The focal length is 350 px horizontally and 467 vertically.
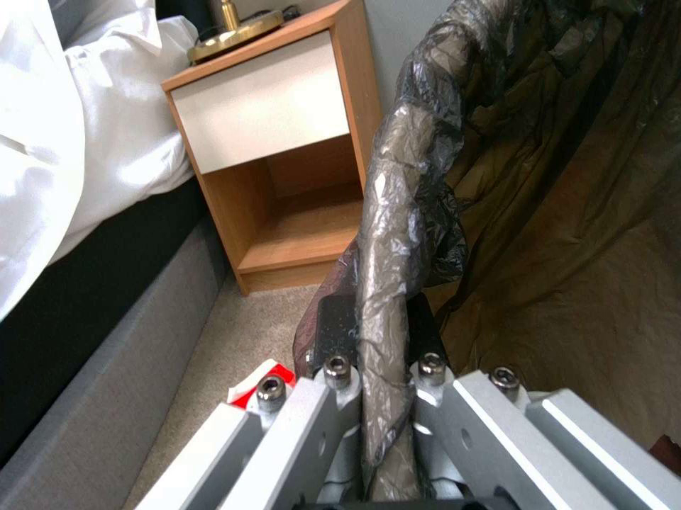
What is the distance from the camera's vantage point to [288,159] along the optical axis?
0.99 metres

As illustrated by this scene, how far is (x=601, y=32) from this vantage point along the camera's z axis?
0.516ft

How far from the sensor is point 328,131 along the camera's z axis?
0.66 m

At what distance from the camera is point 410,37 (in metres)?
0.80

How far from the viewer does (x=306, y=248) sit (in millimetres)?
817

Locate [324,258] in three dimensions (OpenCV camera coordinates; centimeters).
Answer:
(-3.3, 0.0, 78.1)

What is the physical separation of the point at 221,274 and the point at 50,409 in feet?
1.33

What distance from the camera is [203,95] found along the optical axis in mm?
672

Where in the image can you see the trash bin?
[397, 234]

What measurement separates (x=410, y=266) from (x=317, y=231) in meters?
0.75

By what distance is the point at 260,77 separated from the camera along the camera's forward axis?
0.64 m

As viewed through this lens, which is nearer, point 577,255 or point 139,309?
point 577,255

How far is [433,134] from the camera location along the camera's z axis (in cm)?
12.0

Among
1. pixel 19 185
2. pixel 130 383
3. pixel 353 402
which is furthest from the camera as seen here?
pixel 130 383

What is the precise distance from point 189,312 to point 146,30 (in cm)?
42.8

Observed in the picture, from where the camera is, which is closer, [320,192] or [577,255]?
[577,255]

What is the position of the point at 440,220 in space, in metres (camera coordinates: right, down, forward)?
(0.044, -0.012, 0.149)

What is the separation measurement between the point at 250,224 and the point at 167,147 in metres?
0.26

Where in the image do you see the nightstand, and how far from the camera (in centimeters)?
(283, 142), 69.0 centimeters
